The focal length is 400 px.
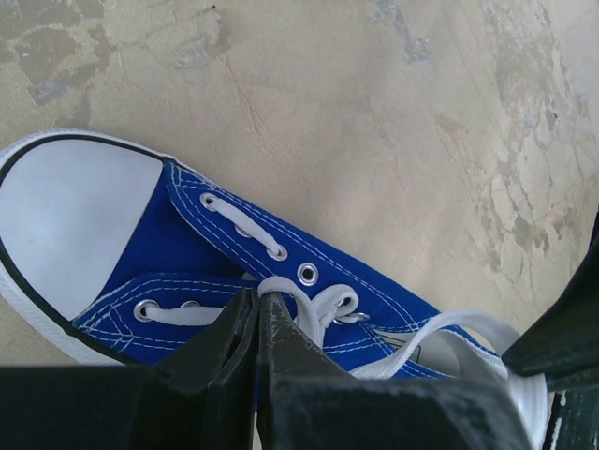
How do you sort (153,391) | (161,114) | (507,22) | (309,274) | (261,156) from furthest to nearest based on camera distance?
(507,22) → (261,156) → (161,114) → (309,274) → (153,391)

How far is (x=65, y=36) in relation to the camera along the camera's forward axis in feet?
0.607

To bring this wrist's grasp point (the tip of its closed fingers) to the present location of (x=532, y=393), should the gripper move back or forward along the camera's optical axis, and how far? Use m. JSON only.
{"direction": "back", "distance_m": 0.023}

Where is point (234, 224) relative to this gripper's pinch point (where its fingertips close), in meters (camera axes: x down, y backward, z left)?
(-0.027, -0.012, 0.011)

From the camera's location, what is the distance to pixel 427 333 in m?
0.172

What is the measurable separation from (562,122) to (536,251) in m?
0.143

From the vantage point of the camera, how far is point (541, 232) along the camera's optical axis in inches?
13.65

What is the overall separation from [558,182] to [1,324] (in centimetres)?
42.4

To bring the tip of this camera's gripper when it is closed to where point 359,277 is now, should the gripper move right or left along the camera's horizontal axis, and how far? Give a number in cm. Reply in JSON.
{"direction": "right", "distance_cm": 4.1}

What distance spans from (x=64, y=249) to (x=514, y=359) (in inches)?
6.05

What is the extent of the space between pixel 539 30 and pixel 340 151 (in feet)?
0.968

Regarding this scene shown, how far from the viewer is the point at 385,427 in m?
0.030

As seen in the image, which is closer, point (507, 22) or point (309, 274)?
point (309, 274)

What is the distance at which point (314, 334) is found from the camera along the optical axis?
15.5 cm

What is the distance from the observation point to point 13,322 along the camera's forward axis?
15.6 cm

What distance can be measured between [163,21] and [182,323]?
0.160 m

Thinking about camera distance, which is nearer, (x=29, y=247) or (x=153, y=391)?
(x=153, y=391)

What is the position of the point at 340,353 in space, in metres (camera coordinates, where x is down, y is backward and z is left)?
(0.058, -0.183, -0.018)

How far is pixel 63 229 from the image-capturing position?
136 millimetres

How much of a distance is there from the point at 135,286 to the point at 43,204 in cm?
4.2

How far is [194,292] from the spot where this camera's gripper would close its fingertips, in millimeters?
28

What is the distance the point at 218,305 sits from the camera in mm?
160

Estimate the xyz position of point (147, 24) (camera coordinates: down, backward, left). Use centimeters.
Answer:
(-10.4, -20.6, 8.0)

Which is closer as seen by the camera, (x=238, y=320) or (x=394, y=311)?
(x=238, y=320)

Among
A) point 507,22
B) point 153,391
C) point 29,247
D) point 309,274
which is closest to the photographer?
point 153,391

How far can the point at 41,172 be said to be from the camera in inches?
5.37

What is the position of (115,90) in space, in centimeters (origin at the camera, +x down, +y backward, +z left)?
(-6.6, -19.3, 9.0)
